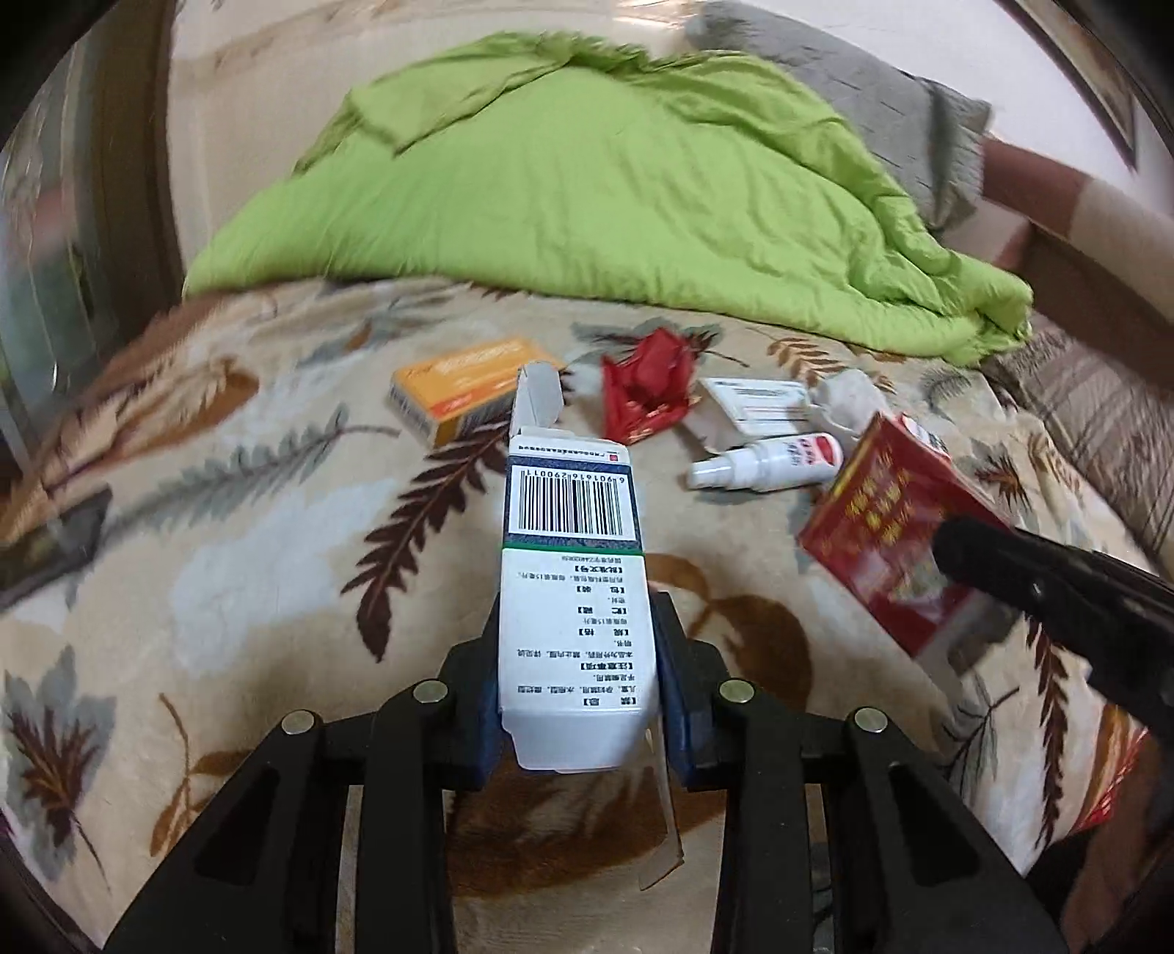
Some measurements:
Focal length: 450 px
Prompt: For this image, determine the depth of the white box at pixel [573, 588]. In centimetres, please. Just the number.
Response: 10.0

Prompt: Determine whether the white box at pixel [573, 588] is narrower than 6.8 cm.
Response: Yes.

